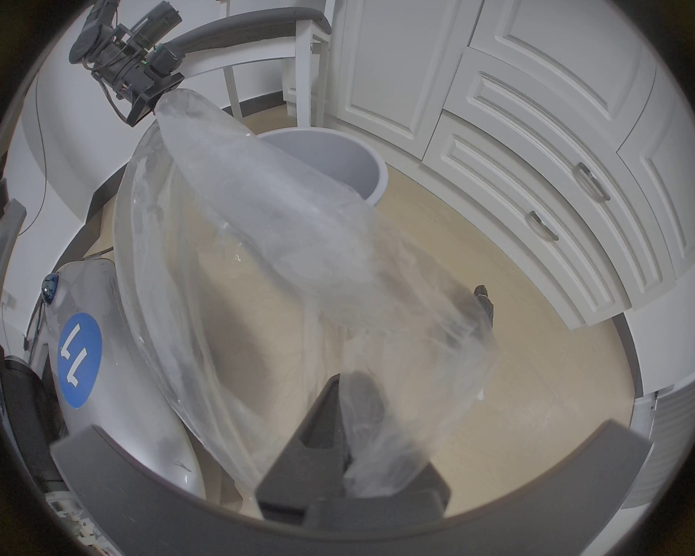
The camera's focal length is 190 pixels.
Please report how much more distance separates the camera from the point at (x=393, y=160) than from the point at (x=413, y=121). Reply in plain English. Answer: The additional distance from the camera to the point at (x=393, y=160), beyond the point at (x=413, y=121), is 15.6cm.
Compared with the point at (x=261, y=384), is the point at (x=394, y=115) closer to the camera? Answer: No
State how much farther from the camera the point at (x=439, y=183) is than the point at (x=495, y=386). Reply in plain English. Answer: Subtracting the depth of the point at (x=495, y=386) from that of the point at (x=439, y=183) gives 20.6cm.
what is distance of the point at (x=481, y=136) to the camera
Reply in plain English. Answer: In this image, the depth of the point at (x=481, y=136) is roughly 33.8cm.
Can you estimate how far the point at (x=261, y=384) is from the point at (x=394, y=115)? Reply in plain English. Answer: The distance from the point at (x=394, y=115) to the point at (x=261, y=384) is 77.6cm.
